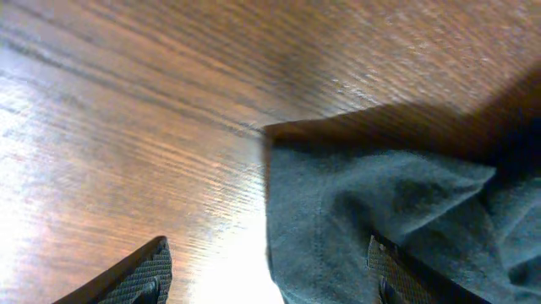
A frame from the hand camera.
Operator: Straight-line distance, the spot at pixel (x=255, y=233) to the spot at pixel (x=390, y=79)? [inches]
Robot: 3.5 inches.
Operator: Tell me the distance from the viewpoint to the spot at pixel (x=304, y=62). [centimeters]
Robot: 9.2 centimeters.
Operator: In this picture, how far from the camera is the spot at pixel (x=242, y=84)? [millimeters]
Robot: 93 millimeters.
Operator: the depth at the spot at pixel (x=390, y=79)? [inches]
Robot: 3.9 inches.
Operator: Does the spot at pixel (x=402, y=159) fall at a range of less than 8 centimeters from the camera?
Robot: No.
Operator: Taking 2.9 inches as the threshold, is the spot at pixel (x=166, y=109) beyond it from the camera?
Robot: Yes.
